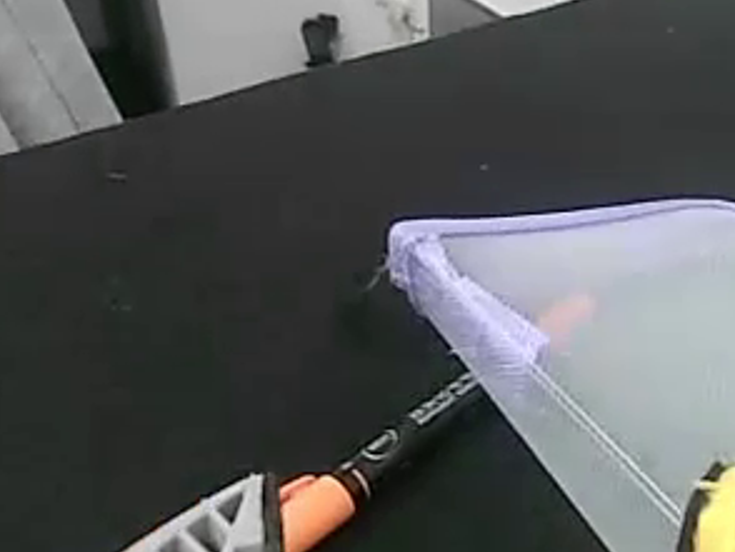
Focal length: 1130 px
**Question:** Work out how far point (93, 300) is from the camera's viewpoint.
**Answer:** 35.5 cm from the camera.

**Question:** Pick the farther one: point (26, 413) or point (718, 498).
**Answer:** Looks like point (26, 413).

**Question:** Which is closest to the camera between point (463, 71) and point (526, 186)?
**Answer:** That would be point (526, 186).

